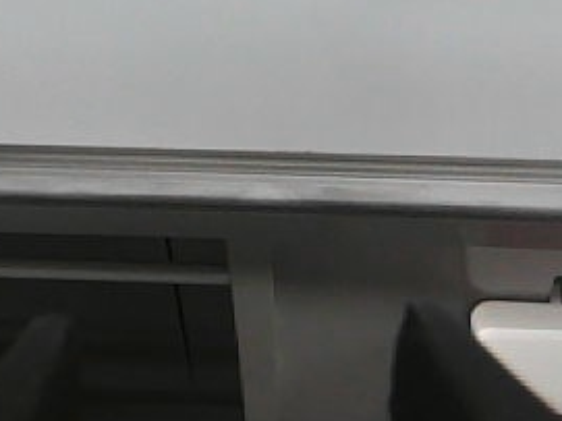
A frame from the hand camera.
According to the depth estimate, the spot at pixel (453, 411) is 3.7 in from the camera.
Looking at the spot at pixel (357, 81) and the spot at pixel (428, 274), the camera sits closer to the spot at pixel (357, 81).
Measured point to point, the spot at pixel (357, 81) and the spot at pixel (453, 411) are 10.2 in apart.
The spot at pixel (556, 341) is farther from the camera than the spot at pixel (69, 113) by 4.7 in.
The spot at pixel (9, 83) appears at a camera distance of 13.9 in.
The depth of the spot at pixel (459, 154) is 13.9 in.
